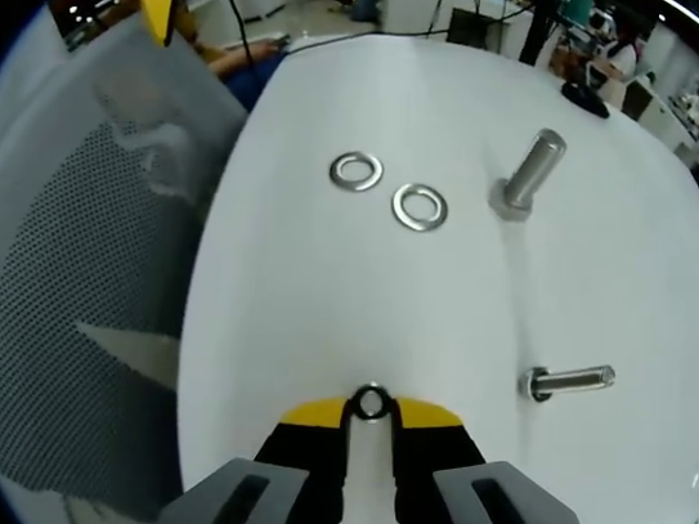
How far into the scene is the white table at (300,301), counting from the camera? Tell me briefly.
Looking through the camera, the white table at (300,301) is about 142 mm away.
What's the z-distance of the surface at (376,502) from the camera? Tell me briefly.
In camera coordinates, the surface at (376,502) has a depth of 95 mm.
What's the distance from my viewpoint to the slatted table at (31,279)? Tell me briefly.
I can't spot any slatted table.
